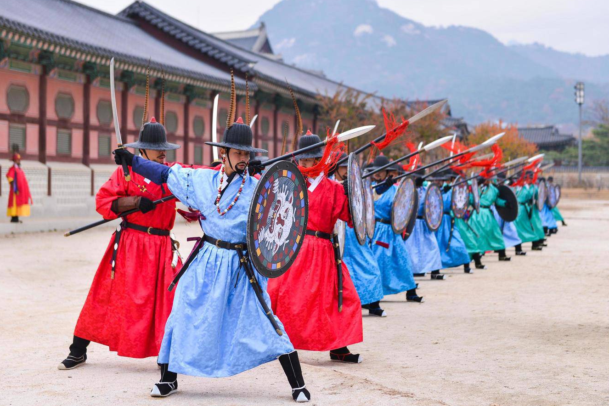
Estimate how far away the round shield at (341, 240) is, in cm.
543.8
